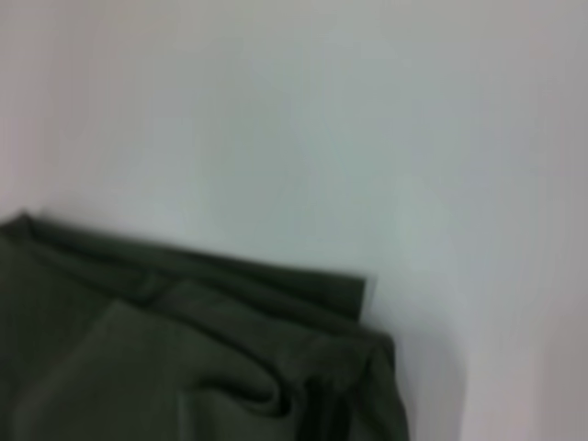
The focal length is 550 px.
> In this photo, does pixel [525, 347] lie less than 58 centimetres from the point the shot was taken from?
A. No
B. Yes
B.
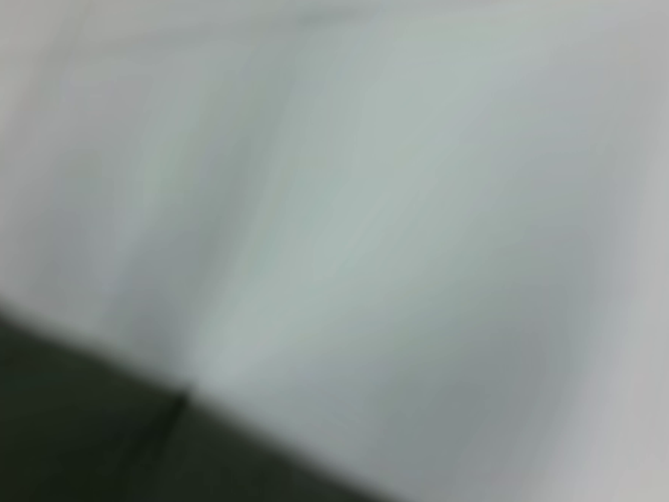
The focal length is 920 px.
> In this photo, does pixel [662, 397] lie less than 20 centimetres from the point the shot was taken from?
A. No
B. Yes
A.
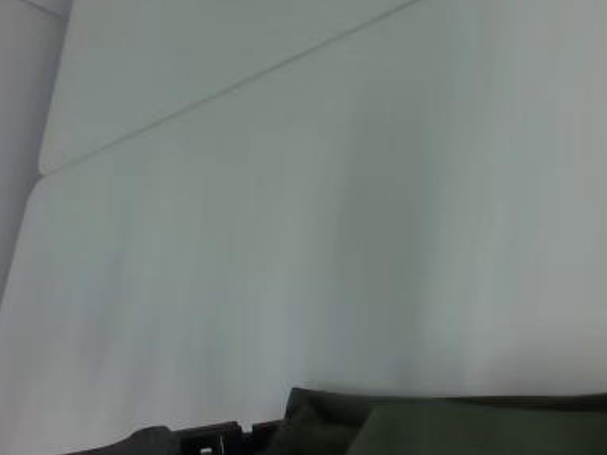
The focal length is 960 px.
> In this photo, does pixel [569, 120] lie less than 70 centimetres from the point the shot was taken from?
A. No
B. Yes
B.
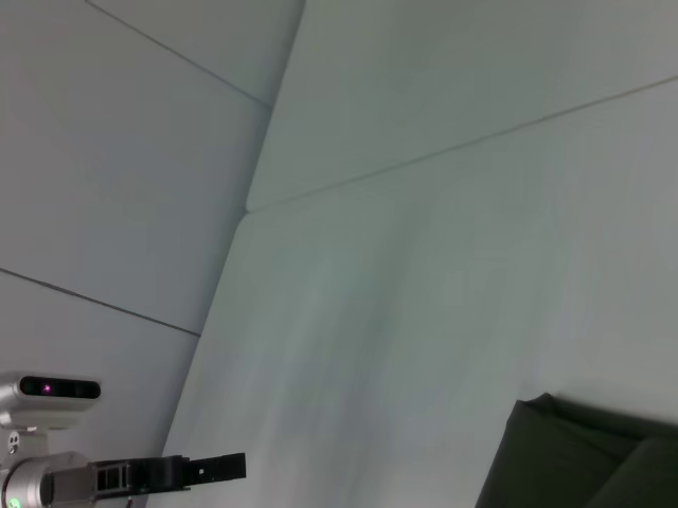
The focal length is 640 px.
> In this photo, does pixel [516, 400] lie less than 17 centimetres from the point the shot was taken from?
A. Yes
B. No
B.
